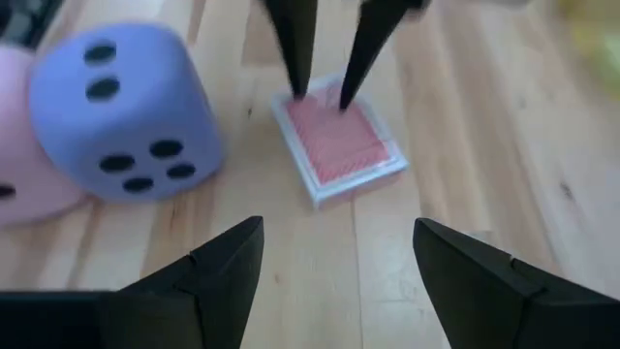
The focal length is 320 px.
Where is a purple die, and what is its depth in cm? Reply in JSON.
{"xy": [123, 122], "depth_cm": 15.1}
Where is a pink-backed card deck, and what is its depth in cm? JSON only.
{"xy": [347, 155], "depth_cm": 21.3}
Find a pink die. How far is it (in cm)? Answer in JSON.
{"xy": [40, 193], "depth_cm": 18.3}
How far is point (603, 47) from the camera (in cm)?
24.9
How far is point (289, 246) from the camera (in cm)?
19.9
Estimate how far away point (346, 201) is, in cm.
21.3
